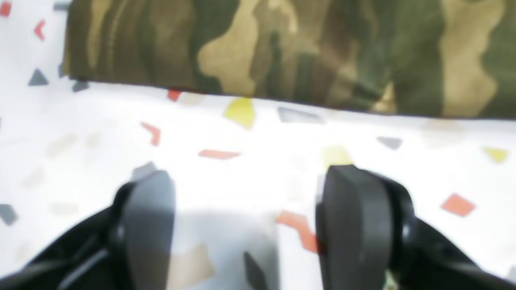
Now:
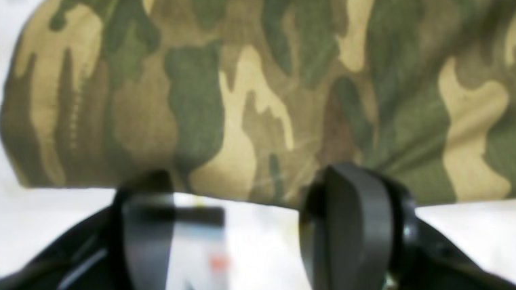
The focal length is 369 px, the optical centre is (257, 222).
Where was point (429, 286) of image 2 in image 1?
on the gripper
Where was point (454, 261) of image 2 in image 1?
on the gripper
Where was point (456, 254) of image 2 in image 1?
on the gripper
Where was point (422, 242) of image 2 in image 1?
on the gripper
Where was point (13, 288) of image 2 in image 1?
on the gripper
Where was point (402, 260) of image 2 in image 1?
on the gripper
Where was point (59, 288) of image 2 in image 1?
on the gripper
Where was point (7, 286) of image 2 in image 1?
on the gripper
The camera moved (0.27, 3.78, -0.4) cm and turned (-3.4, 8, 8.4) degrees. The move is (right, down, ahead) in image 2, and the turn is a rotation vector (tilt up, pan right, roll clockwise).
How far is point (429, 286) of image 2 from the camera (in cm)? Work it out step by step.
In image 1: it moves with the camera, so can't triangulate
Depth by eye ~ 7.6 cm
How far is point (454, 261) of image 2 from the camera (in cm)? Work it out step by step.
In image 1: it moves with the camera, so can't triangulate
Depth by eye ~ 7.5 cm
